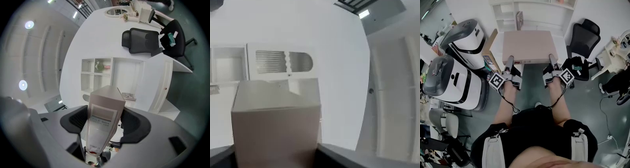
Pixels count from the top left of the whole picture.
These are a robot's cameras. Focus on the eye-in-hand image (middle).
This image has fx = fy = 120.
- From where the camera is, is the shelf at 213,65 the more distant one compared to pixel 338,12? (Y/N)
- N
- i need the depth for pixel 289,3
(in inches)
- around 57.3 inches
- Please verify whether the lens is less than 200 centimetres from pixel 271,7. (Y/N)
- Y
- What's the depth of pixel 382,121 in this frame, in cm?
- around 469.0 centimetres
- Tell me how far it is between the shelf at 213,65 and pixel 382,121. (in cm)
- around 557.6 centimetres
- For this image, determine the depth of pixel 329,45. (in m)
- around 1.795 metres
